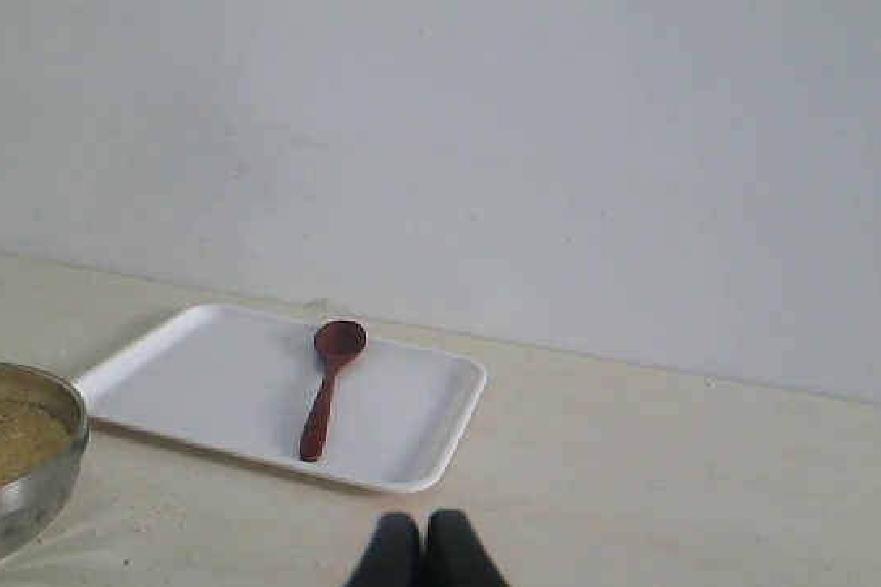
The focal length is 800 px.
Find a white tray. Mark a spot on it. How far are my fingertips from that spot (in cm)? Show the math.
Where the fingertips would meet: at (426, 567), depth ≈ 12.0 cm
White tray: at (222, 380), depth ≈ 59.1 cm
Forward = object depth − fingertip depth = 59.1 − 12.0 = 47.1 cm
Right of the fingertips ≈ -15.3 cm
Down from the fingertips ≈ -1.3 cm
Total distance = √(forward² + right² + down²) = √(47.1² + (-15.3)² + (-1.3)²) = 49.5 cm
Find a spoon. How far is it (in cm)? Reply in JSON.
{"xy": [340, 339], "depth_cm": 64.7}
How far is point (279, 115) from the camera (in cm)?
65.8
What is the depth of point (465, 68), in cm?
60.8
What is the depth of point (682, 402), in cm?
63.7
